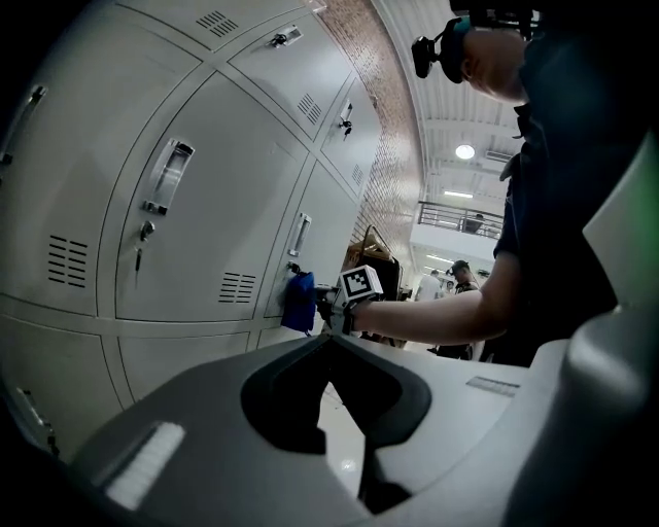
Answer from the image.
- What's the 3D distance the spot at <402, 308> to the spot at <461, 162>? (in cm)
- The distance from the spot at <402, 308> to the spot at <461, 162> is 559.5 centimeters.
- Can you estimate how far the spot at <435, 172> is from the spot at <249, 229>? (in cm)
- Between the spot at <249, 229> and the spot at <435, 172>, the distance is 584.4 centimeters.
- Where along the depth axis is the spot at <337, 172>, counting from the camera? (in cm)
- The z-distance from the camera to the spot at <337, 172> is 43.5 centimeters.
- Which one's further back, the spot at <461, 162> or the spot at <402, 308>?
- Looking at the spot at <461, 162> and the spot at <402, 308>, the one further back is the spot at <461, 162>.
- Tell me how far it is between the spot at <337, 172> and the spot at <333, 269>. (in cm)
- Between the spot at <337, 172> and the spot at <333, 269>, the distance is 32.0 centimeters.
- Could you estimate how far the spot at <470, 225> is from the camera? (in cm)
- From where the picture was taken, the spot at <470, 225> is about 378.5 centimeters away.
